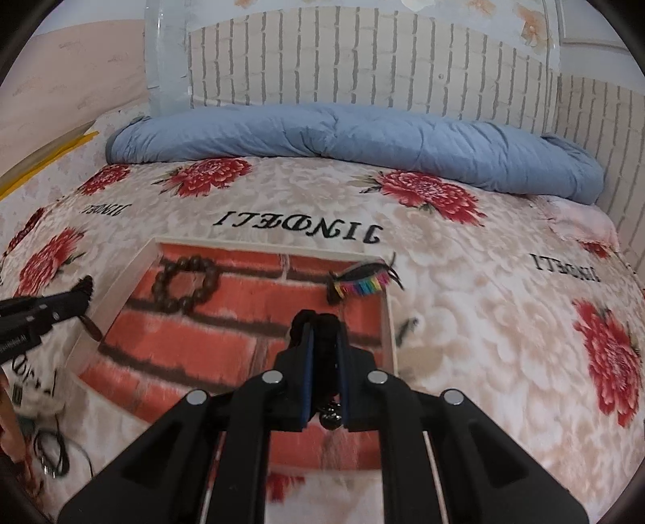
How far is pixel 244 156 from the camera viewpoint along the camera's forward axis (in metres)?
0.689

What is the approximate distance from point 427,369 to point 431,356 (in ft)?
0.052

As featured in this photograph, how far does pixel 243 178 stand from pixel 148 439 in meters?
0.590

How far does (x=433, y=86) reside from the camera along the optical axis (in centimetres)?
78.0

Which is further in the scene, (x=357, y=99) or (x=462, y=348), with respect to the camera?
(x=357, y=99)

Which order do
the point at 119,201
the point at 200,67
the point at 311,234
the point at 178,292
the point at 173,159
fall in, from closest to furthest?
1. the point at 178,292
2. the point at 311,234
3. the point at 119,201
4. the point at 173,159
5. the point at 200,67

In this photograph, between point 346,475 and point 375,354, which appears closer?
point 346,475

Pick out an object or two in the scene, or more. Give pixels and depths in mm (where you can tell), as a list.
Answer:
- rainbow-striped woven bracelet (361,284)
- bedspread (484,302): 274 mm
- white brick-pattern wall (363,65): 781 mm
- rolled blue duvet (355,137): 618 mm
- small round metal bead (331,419): 108 mm

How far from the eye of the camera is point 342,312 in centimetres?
27.1

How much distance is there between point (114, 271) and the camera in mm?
293

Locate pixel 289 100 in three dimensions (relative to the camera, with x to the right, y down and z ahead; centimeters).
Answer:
(-15.2, -73.7, 93.2)

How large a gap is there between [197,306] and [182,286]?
4.5cm

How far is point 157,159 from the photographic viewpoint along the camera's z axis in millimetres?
716

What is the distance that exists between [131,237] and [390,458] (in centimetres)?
50.8

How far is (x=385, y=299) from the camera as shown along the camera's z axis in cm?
25.2

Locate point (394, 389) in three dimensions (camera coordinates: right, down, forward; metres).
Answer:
(0.022, 0.038, 0.067)

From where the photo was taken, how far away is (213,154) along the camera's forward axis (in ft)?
2.246

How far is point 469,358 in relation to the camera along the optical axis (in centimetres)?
21.9
